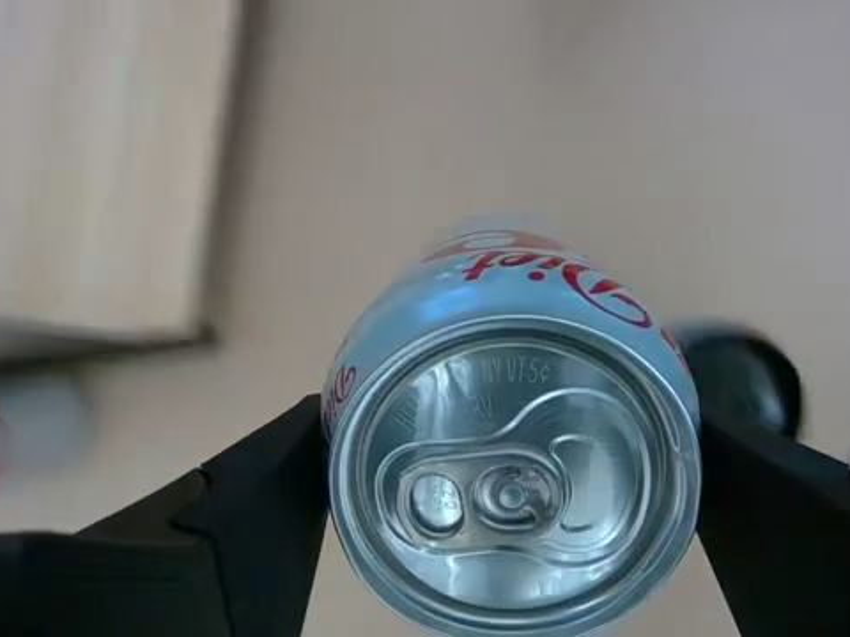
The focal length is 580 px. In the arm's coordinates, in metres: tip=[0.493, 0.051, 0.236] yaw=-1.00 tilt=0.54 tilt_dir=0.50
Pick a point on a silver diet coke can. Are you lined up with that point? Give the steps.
Silver diet coke can: at (514, 473)
Spot straight below the gripper: (506, 424)
Offset right in the picture: about -0.003 m
Offset up in the picture: about -0.006 m
Picture right, in the arm's axes = (cos(yaw), sin(yaw)) = (cos(-1.00), sin(-1.00)) = (0.540, -0.841)
Picture up, in the arm's axes = (-sin(yaw), cos(yaw)) = (0.841, 0.540)
Move = offset right * picture right + offset up * picture up = -0.003 * (0.540, -0.841) + (-0.006) * (0.841, 0.540) = (-0.007, -0.001) m
Target = tip + move = (0.493, 0.051) + (-0.007, -0.001) = (0.486, 0.050) m
Distance to move = sqrt((-0.007)^2 + (-0.001)^2) = 0.007 m
Lined up (within 0.02 m)? 0.007 < 0.02, so yes
